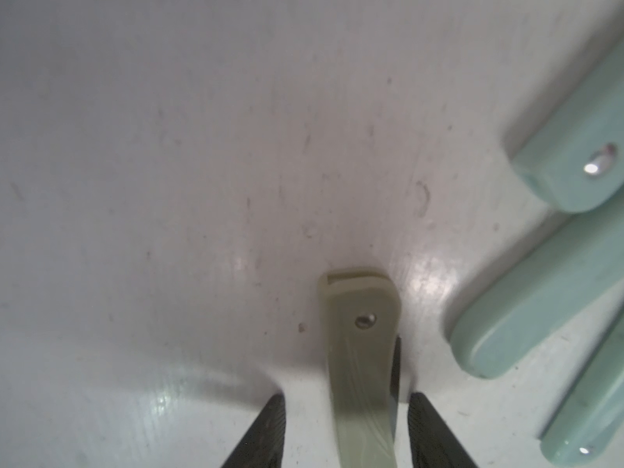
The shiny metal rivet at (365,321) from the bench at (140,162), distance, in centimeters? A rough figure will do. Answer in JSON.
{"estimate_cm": 6}
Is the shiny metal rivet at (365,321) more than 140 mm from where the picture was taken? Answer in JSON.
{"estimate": false}
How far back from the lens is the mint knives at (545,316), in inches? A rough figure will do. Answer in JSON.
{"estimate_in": 3}
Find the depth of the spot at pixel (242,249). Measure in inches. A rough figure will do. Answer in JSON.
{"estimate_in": 3}
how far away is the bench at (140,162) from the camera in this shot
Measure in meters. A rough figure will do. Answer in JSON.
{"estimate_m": 0.06}
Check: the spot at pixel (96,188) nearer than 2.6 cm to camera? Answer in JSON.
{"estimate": false}
